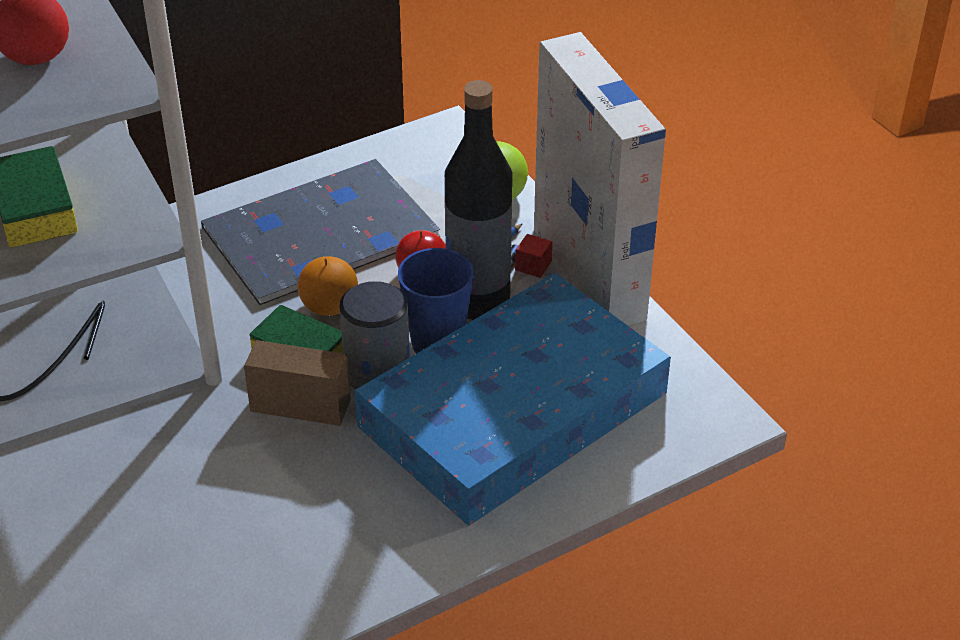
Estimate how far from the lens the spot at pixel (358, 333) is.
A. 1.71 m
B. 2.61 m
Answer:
A
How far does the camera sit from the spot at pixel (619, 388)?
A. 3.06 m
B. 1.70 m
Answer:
B
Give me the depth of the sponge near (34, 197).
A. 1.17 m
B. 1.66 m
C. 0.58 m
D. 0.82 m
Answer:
B
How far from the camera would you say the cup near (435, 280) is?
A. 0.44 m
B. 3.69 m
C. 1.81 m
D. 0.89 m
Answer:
C
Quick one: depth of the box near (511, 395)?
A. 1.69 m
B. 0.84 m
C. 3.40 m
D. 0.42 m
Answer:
A
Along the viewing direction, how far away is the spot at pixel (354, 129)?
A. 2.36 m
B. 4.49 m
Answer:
A
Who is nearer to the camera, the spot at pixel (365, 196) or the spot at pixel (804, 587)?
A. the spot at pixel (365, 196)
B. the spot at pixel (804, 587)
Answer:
A
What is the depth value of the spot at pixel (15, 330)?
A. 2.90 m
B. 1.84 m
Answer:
B
